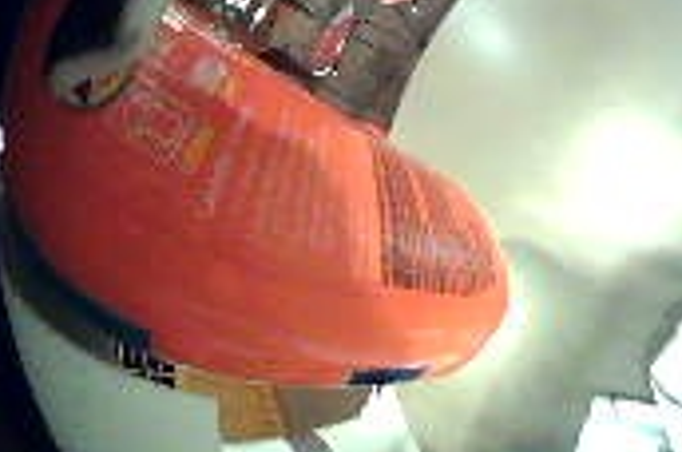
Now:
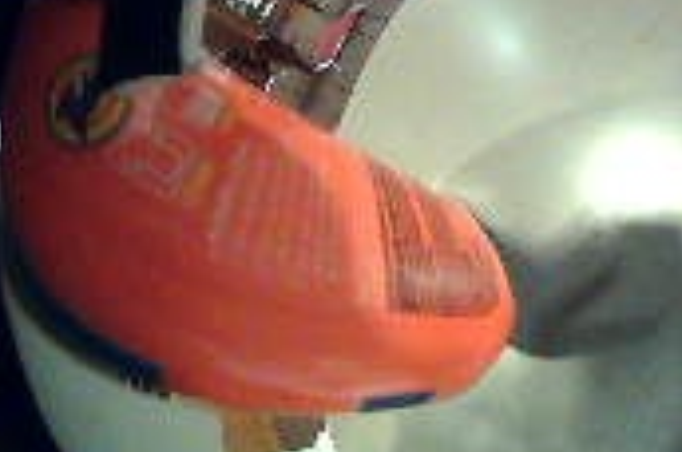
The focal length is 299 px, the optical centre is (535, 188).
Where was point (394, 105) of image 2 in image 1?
[437, 141]
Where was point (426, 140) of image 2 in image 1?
[469, 171]
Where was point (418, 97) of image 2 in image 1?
[457, 137]
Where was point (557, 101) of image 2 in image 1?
[559, 150]
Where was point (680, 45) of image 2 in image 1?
[635, 114]
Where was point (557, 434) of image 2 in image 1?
[566, 348]
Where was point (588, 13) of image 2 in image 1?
[578, 85]
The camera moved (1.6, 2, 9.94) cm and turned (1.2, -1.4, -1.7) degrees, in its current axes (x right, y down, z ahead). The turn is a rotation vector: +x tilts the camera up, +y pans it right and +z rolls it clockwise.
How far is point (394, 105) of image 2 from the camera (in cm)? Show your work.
Same point in image 1: (437, 141)
Lens distortion: too large to triangulate
Depth by eye ≈ 22.7 cm
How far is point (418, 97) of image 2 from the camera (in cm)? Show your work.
Same point in image 1: (457, 137)
Lens distortion: too large to triangulate
Depth by eye ≈ 21.4 cm
